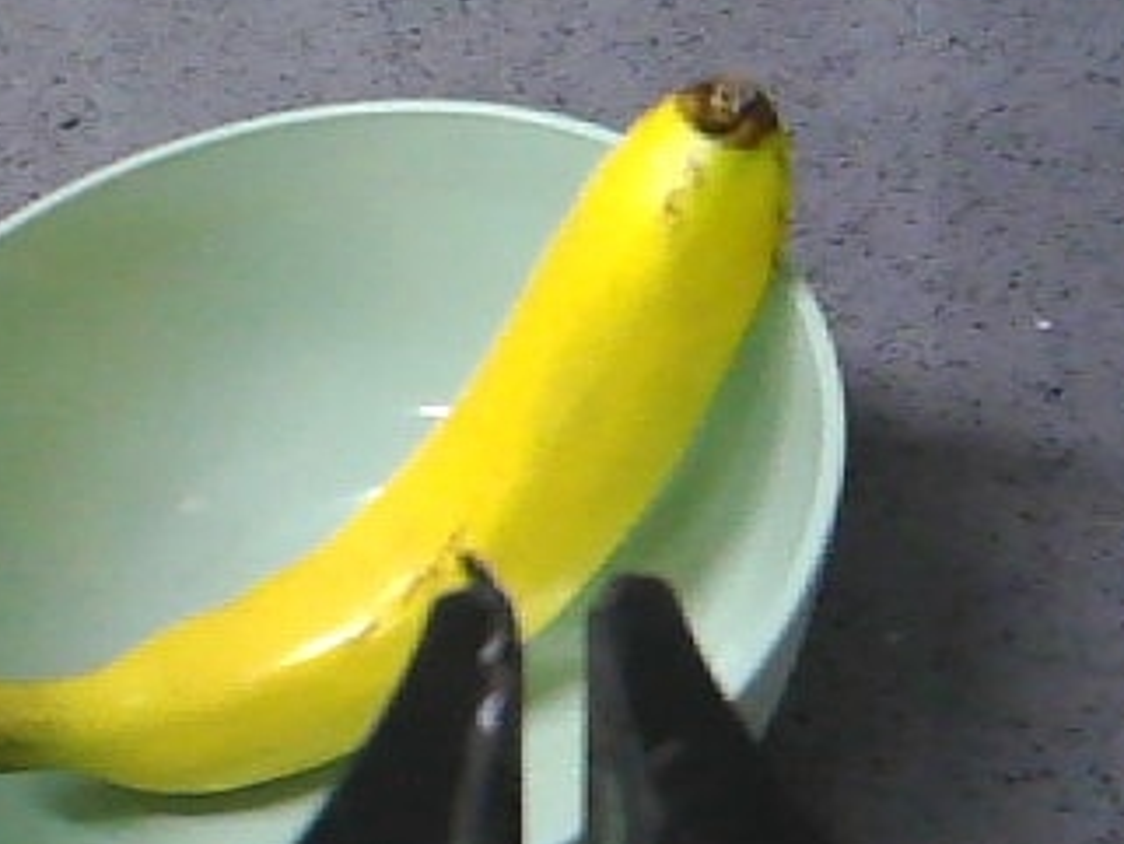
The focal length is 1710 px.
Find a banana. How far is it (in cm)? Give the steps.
Position in the image: (586, 400)
Opposite edges: (103, 780), (789, 208)
Size in the image = √((789 - 103)² + (780 - 208)²) = 893 px
Real size ≈ 16.8 cm
Distance = focal length · real size / size in the image = 1710 · 16.8 / 893 = 32.2 cm
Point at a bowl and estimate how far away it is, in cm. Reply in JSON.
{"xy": [159, 383], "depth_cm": 38.5}
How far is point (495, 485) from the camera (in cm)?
32.4
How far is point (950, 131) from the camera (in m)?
0.494
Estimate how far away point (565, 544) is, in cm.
32.5
